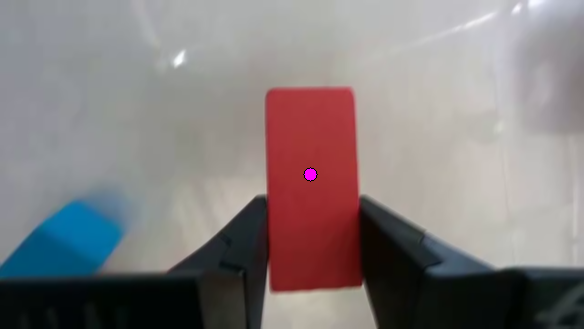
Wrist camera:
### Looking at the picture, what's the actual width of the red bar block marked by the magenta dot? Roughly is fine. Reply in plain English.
The red bar block marked by the magenta dot: about 3cm.

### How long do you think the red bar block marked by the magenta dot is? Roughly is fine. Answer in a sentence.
It comes to about 6cm.

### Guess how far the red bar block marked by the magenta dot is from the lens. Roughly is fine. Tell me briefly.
9cm, roughly.

